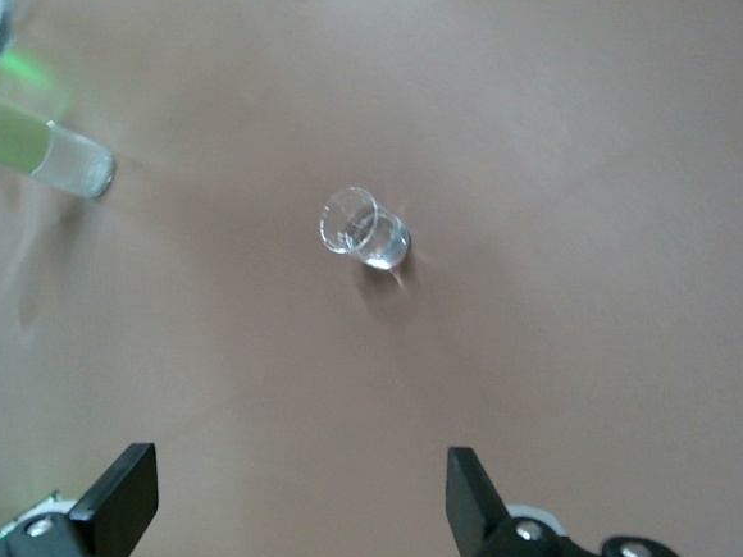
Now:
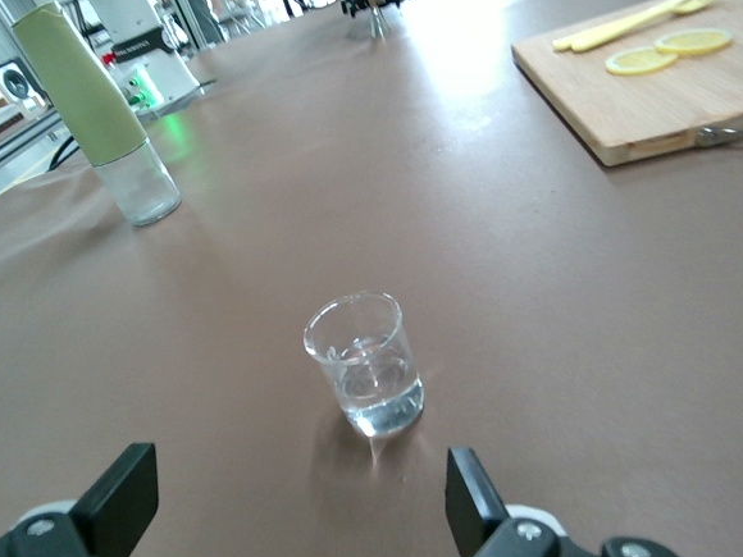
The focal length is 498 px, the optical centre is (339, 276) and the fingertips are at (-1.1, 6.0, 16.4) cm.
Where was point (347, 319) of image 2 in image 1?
[337, 210]
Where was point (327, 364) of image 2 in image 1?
[349, 252]
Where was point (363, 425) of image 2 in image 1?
[380, 264]
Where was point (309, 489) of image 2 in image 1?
[371, 316]
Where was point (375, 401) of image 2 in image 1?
[382, 247]
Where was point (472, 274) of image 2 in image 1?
[391, 118]
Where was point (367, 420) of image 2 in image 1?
[382, 260]
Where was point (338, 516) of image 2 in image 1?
[397, 320]
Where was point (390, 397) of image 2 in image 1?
[389, 241]
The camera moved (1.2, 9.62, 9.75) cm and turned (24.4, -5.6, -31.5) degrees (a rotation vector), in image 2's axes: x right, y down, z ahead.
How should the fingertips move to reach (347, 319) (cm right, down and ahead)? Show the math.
In image 1: (337, 210)
Lens distortion: small
Without the rotation = (337, 210) rotated by (-24.4, 5.6, 31.5) degrees = (362, 439)
Shift in y = 439 − 319 = 120 px
Pixels from centre = 439 − 276 = 163 px
Depth = (focal length × move down − pixels from centre × move ahead) ÷ shift = (498 × 9.62 − 163 × 9.75) ÷ 120 = (4790.76 − 1589.25) ÷ 120 = 3201.51 ÷ 120 = 26.7 cm
Right of the camera = (x − centre x) × depth ÷ focal length = (347 − 339) × 26.7 ÷ 498 = 0.4 cm
Down from the camera = (y − centre y) × depth ÷ focal length = (319 − 276) × 26.7 ÷ 498 = 2.3 cm
Offset = (right, down, depth) − fingertips = (0.4, 2.3, 26.7) − (-1.1, 6.0, 16.4) = (1.5, -3.7, 10.3) cm
Between the fingers? no
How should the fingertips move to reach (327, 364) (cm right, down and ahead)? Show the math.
In image 1: (349, 252)
Lens distortion: small
Without the rotation = (349, 252) rotated by (-24.4, 5.6, 31.5) degrees = (350, 487)
Shift in y = 487 − 364 = 123 px
Pixels from centre = 487 − 276 = 211 px
Depth = (focal length × move down − pixels from centre × move ahead) ÷ shift = (498 × 9.62 − 211 × 9.75) ÷ 123 = (4790.76 − 2057.25) ÷ 123 = 2733.51 ÷ 123 = 22.2 cm
Right of the camera = (x − centre x) × depth ÷ focal length = (327 − 339) × 22.2 ÷ 498 = -0.5 cm
Down from the camera = (y − centre y) × depth ÷ focal length = (364 − 276) × 22.2 ÷ 498 = 3.9 cm
Offset = (right, down, depth) − fingertips = (-0.5, 3.9, 22.2) − (-1.1, 6.0, 16.4) = (0.6, -2.1, 5.8) cm
Between the fingers? no
